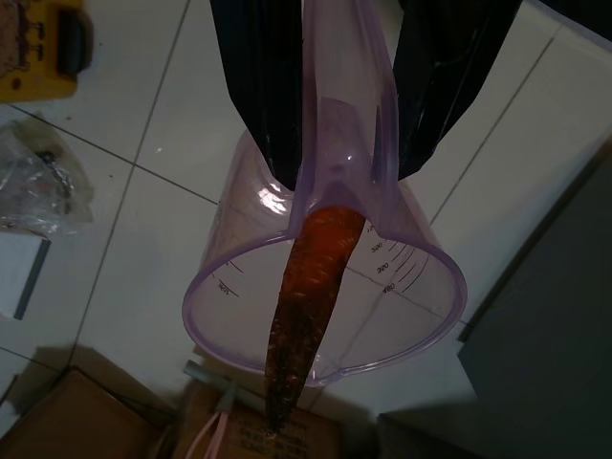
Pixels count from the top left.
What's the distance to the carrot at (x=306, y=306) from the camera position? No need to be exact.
10 centimetres.
